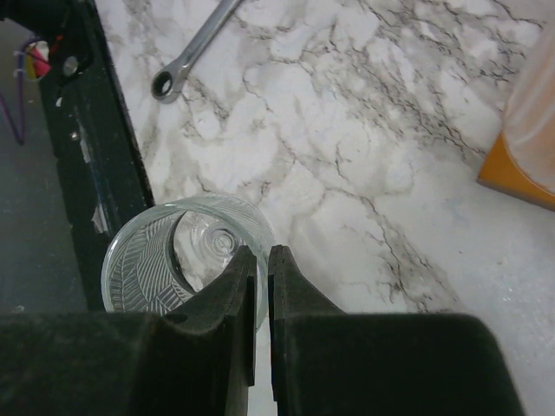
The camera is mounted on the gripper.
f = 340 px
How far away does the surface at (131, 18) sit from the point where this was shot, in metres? 0.423
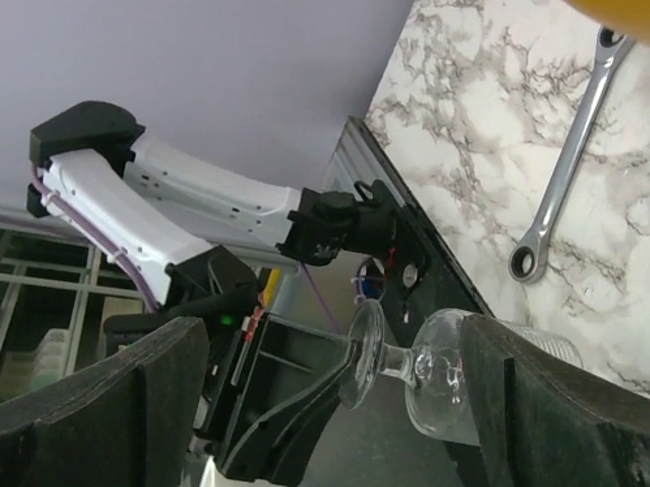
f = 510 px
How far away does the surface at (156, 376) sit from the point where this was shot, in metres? 0.105
